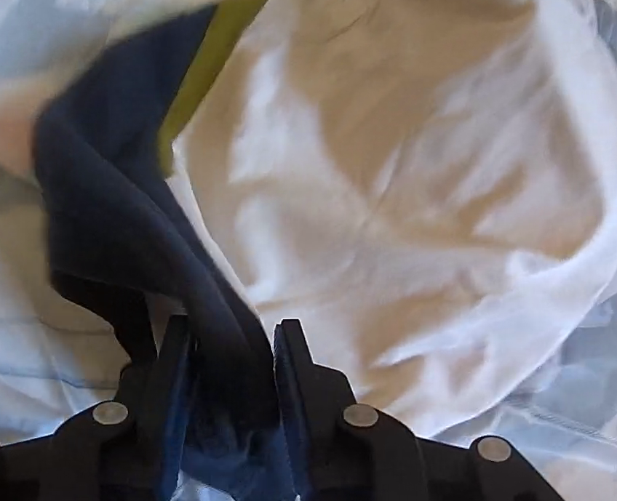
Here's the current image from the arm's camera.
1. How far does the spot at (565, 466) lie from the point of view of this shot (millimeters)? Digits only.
203
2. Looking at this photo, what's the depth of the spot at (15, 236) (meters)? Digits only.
0.228
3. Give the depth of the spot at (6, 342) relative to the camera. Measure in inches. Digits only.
7.8
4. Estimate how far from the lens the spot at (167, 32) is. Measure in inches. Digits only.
10.6
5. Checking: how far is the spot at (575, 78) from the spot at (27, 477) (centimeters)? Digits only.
29.0
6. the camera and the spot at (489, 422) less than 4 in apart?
no
